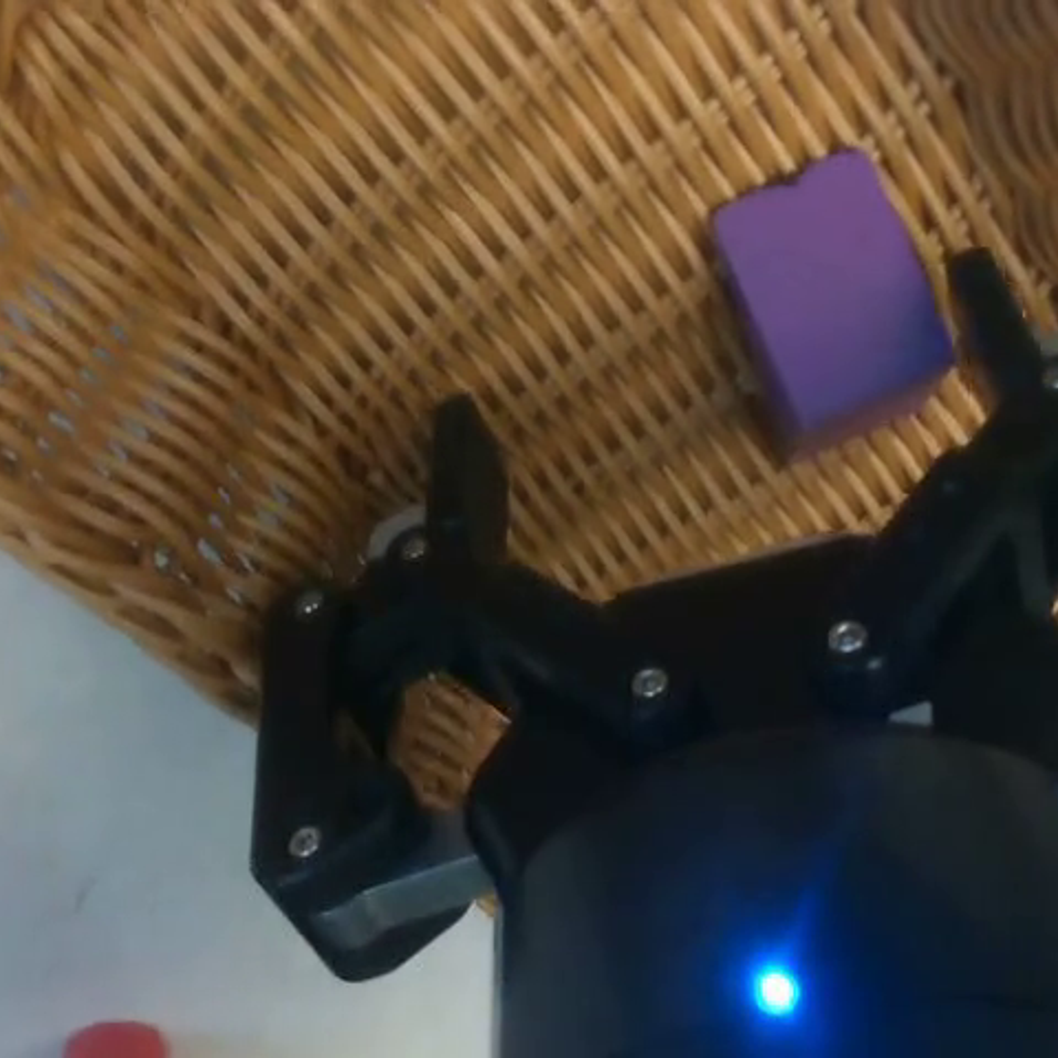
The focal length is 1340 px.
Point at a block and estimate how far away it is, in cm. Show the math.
Position in the image: (827, 276)
Edge pixels: (745, 331), (921, 268)
Apparent size = √((921 - 745)² + (331 - 268)²) = 187 px
Actual size ≈ 3.2 cm
Distance = focal length · actual size / apparent size = 1340 · 3.2 / 187 = 22.9 cm
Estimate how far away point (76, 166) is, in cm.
22.6
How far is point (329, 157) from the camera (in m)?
0.23
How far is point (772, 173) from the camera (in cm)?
24.1
